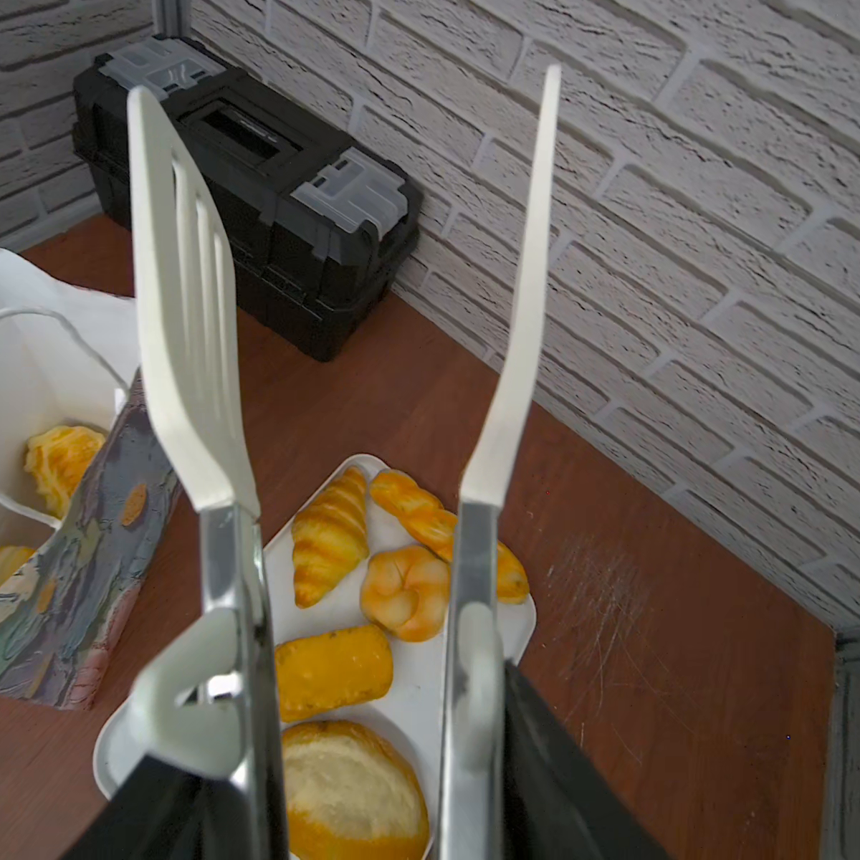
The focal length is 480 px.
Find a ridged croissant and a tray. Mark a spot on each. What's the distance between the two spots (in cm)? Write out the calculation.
Ridged croissant: at (329, 524), depth ≈ 48.3 cm
Tray: at (405, 714), depth ≈ 45.9 cm
Offset across the image ≈ 18.1 cm
Depth offset = 48.3 - 45.9 = 2.4 cm
Total distance = √(offset across the image² + depth offset²) = √(18.1² + 2.4²) = 18.3 cm
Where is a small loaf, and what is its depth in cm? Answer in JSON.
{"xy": [334, 670], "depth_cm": 42.1}
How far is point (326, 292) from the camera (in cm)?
54.2
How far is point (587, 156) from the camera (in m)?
0.495
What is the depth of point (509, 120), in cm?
51.6
